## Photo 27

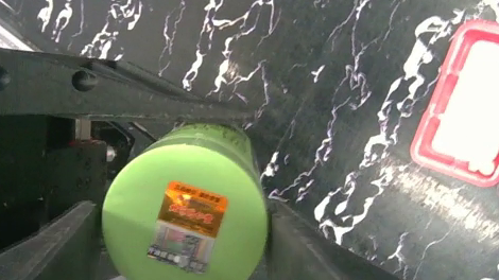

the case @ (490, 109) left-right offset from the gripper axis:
Right by 236 millimeters
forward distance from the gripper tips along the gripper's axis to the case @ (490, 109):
163 millimeters
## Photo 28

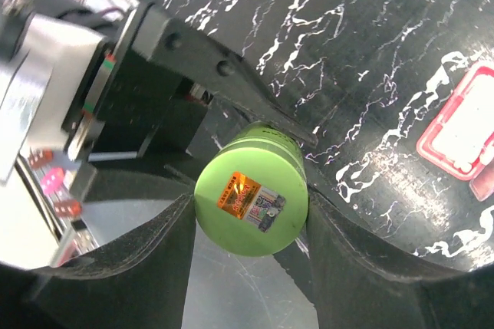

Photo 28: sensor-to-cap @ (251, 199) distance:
142 millimeters
